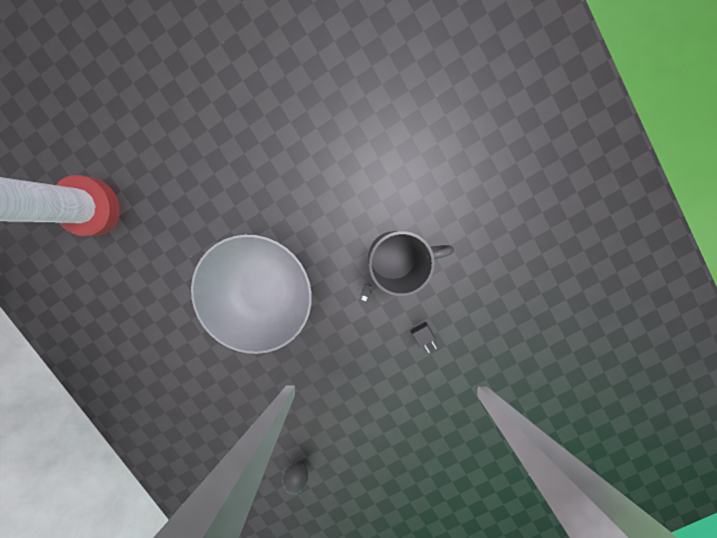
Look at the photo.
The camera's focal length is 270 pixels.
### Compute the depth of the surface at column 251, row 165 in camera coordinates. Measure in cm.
40.8 cm.

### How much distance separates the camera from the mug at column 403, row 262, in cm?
41.8 cm.

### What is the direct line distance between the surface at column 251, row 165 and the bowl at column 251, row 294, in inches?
7.8 in.

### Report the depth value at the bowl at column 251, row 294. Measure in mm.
432 mm.

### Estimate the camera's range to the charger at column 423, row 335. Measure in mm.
417 mm.

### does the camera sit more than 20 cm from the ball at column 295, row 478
Yes.

